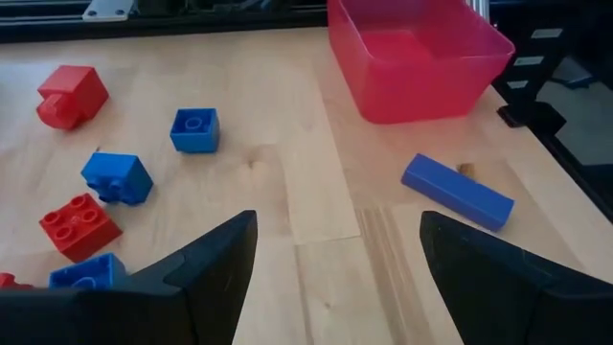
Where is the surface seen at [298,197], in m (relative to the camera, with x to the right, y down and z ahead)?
(-0.008, 0.017, 0.234)

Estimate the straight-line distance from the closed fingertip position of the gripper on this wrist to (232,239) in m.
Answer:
0.040

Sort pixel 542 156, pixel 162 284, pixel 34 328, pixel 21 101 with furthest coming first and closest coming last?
pixel 21 101 → pixel 542 156 → pixel 162 284 → pixel 34 328

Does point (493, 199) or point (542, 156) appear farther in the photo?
point (542, 156)

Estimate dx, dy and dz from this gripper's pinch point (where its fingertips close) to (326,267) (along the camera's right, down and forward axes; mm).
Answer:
(1, 40, 91)

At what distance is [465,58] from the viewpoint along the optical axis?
236 mm

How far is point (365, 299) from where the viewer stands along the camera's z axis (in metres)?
0.188

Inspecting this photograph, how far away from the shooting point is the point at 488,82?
0.264 m

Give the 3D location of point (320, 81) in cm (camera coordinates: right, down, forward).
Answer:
(1.2, -9.9, 32.9)

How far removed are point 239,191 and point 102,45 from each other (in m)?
0.284

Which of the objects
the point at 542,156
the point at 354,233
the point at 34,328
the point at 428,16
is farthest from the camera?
the point at 428,16

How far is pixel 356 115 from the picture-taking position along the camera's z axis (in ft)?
0.968

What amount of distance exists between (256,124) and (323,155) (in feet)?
0.234

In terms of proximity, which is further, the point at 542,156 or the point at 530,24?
the point at 530,24

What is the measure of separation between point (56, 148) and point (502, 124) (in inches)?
15.77

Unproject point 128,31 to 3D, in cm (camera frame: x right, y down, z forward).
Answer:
(-21.7, -17.4, 37.0)

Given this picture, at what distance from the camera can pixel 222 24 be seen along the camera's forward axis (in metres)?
0.381

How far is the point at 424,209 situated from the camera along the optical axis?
230 millimetres

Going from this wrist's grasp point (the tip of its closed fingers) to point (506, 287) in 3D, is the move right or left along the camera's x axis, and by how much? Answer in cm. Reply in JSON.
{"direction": "right", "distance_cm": 3.2}

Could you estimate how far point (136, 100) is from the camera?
302 millimetres

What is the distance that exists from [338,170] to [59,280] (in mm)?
192

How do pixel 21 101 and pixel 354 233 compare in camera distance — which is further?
pixel 21 101

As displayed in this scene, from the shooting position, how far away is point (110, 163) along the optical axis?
0.209 meters

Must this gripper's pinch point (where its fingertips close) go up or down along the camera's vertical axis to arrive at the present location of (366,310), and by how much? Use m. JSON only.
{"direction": "down", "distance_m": 0.061}

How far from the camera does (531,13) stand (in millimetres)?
429

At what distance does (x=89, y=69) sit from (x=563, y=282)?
35.1cm

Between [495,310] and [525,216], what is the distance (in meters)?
0.199
